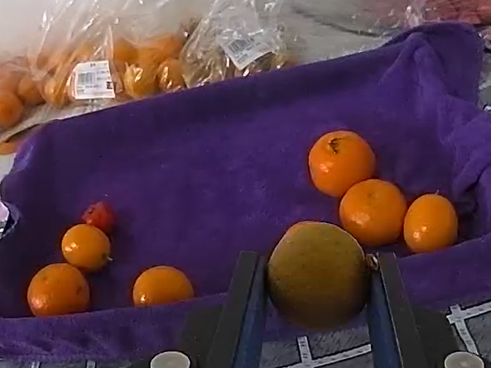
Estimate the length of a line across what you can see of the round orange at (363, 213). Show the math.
Real span ≈ 3.8 cm
Edges: (339, 213), (405, 213)
Apparent span = 405 - 339 = 66 px
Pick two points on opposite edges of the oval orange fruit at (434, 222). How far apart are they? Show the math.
Real span ≈ 3.0 cm
Edges: (403, 222), (457, 222)
Apparent span = 457 - 403 = 54 px
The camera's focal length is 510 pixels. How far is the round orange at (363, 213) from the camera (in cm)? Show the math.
Depth = focal length · real span / apparent span = 510 · 3.8 / 66 = 29.4 cm
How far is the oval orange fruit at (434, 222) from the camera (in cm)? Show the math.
Depth = focal length · real span / apparent span = 510 · 3.0 / 54 = 28.3 cm
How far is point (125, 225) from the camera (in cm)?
34.2
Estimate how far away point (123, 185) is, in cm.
37.6
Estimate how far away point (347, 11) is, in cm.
43.6
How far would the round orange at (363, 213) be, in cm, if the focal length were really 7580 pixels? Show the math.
Depth = focal length · real span / apparent span = 7580 · 3.8 / 66 = 436.4 cm
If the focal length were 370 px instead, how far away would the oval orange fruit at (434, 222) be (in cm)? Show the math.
Depth = focal length · real span / apparent span = 370 · 3.0 / 54 = 20.6 cm
